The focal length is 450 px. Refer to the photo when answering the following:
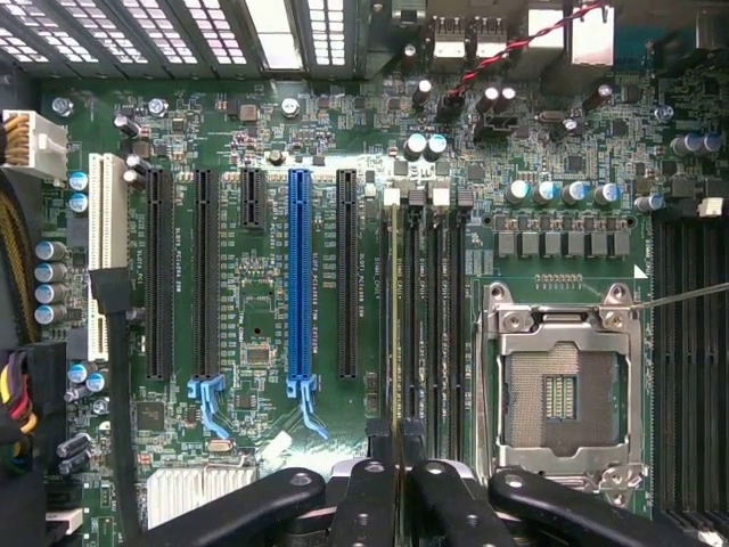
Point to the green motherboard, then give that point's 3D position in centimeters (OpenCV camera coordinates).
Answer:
[262, 148], at (-4.5, -5.9, 20.1)

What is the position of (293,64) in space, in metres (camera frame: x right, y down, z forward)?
(-0.030, -0.092, 0.190)

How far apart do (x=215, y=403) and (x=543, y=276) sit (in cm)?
15.8

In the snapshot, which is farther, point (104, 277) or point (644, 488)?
point (644, 488)

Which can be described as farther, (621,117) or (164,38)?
(621,117)

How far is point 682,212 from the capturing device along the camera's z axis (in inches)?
7.45

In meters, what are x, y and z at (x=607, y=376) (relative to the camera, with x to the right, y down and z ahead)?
(0.111, 0.044, 0.202)

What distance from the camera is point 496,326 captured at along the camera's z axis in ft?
0.659

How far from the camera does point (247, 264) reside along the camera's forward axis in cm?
20.0

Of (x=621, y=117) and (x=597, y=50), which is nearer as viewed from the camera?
(x=597, y=50)

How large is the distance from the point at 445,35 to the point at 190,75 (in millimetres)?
113

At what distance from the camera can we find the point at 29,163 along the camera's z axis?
6.87 inches

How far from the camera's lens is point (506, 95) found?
0.192m

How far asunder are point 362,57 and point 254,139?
0.059 metres

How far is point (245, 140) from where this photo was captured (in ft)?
0.659

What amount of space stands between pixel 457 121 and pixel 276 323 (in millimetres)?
123

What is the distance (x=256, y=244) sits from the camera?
201mm

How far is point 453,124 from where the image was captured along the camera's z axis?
20.4 centimetres

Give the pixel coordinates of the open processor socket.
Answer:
(558,393)

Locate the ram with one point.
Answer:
(395, 329)
